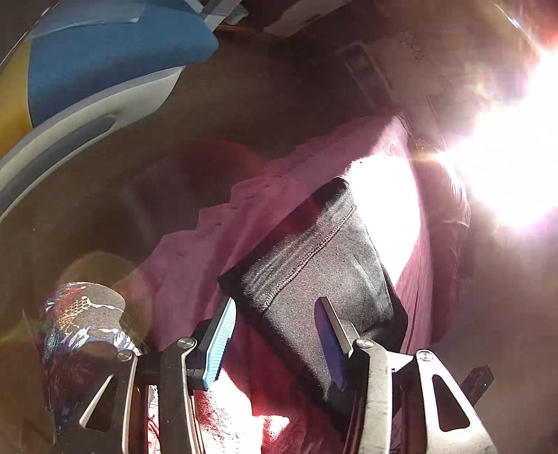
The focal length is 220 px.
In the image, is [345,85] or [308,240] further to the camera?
[345,85]

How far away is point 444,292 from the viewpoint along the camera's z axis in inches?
43.83

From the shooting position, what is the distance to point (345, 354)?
7.6 cm

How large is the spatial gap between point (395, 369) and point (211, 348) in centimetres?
7.3

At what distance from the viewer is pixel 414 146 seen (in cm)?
84.8

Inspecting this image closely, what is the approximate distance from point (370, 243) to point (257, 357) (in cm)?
19.4

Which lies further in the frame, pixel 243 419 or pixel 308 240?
pixel 308 240

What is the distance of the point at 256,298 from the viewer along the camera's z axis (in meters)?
0.153

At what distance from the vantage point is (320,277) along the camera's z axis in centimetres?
19.8

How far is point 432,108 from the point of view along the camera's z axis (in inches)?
42.25

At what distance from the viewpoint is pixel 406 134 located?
913mm

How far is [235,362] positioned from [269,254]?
8.9 cm

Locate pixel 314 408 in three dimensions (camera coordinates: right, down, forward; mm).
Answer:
(44, 178, 189)

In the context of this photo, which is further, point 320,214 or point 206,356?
point 320,214

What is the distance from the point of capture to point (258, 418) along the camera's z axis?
0.149 meters

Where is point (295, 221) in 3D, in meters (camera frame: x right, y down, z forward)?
(0.020, -0.022, 0.202)
